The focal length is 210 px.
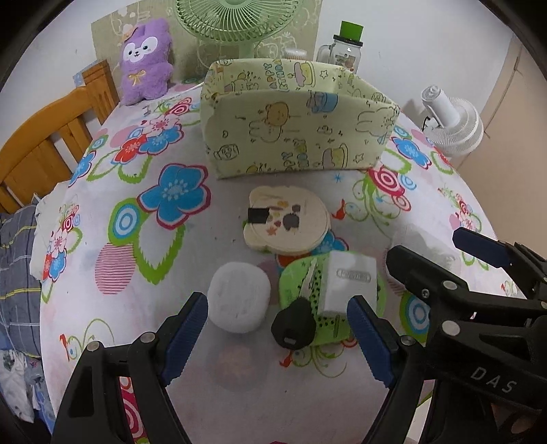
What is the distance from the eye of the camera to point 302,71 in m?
0.230

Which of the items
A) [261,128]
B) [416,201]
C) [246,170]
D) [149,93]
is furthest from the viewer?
[149,93]

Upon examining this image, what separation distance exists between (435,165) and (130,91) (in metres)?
0.649

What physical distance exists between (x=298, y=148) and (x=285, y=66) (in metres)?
0.158

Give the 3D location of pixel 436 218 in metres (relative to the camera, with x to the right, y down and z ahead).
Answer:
(0.212, -0.028, 0.218)

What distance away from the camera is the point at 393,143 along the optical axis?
0.290m

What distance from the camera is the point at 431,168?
0.274 metres

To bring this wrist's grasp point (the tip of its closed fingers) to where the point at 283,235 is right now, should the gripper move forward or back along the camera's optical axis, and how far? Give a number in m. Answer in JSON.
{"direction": "forward", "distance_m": 0.048}

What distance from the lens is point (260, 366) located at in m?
0.135

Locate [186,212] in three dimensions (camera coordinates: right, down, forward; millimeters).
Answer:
(-89, -26, 194)

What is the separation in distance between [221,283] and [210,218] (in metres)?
0.074

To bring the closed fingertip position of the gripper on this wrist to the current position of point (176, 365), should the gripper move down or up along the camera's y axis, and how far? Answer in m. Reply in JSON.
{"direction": "down", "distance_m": 0.018}

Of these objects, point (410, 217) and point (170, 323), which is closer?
point (170, 323)

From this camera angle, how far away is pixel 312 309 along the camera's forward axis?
5.96 inches

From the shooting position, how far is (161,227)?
185 millimetres

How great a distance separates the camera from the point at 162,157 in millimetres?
233

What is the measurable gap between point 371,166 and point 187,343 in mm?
258

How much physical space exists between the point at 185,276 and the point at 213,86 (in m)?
0.187

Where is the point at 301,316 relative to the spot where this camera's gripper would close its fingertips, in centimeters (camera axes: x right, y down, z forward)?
(1.8, 1.9, 0.8)

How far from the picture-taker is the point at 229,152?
0.595 ft

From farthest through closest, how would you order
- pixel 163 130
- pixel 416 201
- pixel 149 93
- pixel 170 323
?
pixel 149 93, pixel 163 130, pixel 416 201, pixel 170 323

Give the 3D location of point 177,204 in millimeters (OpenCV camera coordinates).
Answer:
(-102, -36, 199)

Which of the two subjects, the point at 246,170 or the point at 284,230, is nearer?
the point at 284,230

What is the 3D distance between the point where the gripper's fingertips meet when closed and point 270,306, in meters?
0.034

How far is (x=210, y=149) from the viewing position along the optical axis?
0.175 m

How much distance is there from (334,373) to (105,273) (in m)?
0.227

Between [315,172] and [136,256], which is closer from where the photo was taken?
[136,256]
